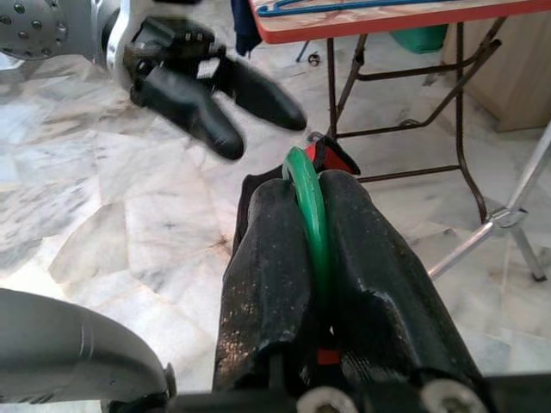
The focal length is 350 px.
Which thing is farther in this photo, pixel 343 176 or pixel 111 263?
pixel 111 263

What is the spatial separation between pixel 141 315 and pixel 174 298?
0.098 metres

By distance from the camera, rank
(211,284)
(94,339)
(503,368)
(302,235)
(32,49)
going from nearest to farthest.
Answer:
(302,235) < (32,49) < (94,339) < (503,368) < (211,284)

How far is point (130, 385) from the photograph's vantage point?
421mm

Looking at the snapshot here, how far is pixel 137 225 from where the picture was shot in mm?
1207

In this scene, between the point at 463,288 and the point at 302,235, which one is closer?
the point at 302,235

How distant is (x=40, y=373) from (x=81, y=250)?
3.063 feet

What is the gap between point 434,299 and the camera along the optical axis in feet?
0.225

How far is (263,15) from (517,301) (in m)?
0.948

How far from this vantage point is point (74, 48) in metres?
0.259

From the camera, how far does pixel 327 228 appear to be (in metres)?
0.069

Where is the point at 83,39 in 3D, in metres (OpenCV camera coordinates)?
(-0.142, -0.121, 0.255)

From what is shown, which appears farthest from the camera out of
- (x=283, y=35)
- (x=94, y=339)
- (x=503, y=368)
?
(x=503, y=368)

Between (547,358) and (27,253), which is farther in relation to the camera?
(27,253)

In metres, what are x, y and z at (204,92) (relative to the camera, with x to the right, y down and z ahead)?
(-0.042, -0.065, 0.203)

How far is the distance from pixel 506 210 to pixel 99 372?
0.817 meters

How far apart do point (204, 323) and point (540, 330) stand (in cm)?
86.7

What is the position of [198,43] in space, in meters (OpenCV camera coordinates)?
(-0.054, -0.111, 0.241)

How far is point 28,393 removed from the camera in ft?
1.106

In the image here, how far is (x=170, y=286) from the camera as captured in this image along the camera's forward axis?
40.79 inches

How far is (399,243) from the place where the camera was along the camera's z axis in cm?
6.5

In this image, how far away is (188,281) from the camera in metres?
1.040

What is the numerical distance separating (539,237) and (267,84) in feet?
3.840
